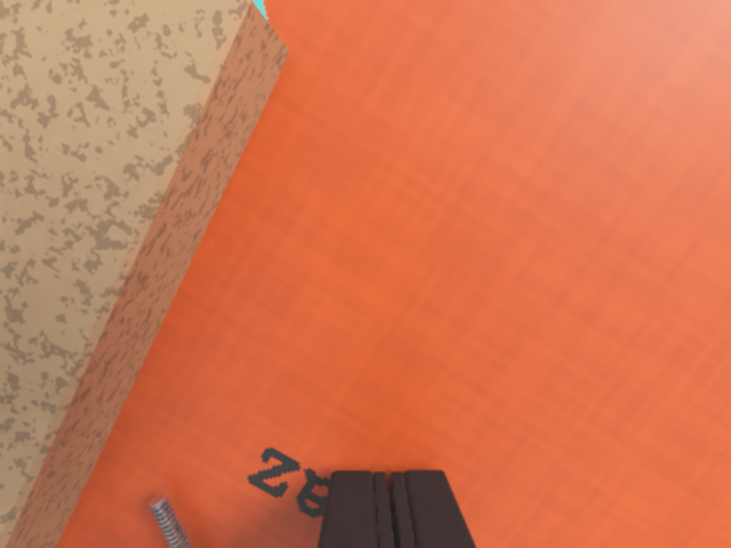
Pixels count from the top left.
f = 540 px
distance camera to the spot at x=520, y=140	7.8 cm
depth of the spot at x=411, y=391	8.6 cm
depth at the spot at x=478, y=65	7.6 cm
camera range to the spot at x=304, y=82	7.7 cm
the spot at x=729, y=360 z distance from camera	8.4 cm
